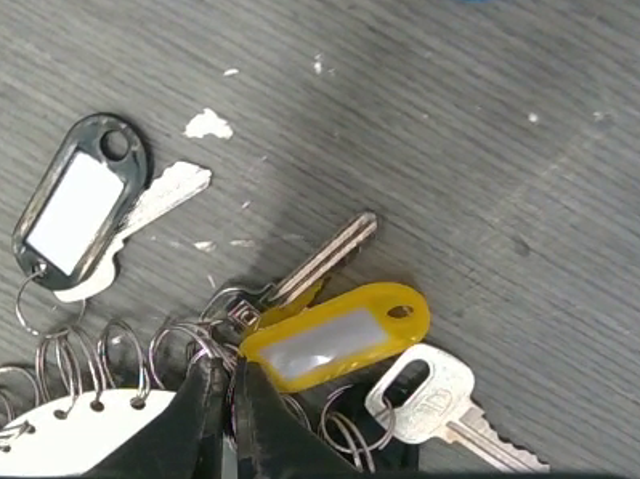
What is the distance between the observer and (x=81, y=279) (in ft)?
0.508

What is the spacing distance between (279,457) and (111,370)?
96 mm

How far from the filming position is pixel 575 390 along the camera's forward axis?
153mm

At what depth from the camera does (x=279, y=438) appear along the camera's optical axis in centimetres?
9.2

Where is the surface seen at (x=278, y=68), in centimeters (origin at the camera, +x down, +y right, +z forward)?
(-3.6, -0.9, 13.6)

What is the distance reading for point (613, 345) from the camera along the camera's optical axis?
149 millimetres

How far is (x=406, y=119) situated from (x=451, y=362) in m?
0.057

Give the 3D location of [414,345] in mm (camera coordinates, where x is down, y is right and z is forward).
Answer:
(24, 21, 143)

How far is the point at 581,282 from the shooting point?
14.5 cm

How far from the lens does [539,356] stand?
0.152 meters

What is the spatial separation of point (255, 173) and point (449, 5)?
0.051m

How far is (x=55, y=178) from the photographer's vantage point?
0.147 metres

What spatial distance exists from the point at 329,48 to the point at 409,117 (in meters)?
0.022

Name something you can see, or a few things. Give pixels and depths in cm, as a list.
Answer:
- yellow-tagged key [336, 337]: 13.9 cm
- plain silver key [440, 401]: 15.3 cm
- black-tagged key [79, 212]: 14.9 cm

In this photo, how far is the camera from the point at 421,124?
13.7 cm
